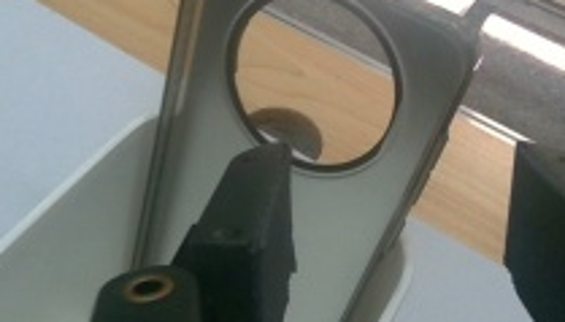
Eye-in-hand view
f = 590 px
- I wonder if pixel [328, 52] is further away from the camera than the bin seen at [47, 244].
- yes
- When you look at this photo, can you tell me which of the two, pixel [417, 144] or pixel [550, 109], is positioned farther away from the camera that took it?
- Pixel [550, 109] is the more distant one.
- Is the case seen at [350, 231] further away from the camera than pixel [344, 109]?
- no
- how far the bin seen at [47, 244] from pixel [344, 109]
[cm]
- They're about 22.0cm apart.
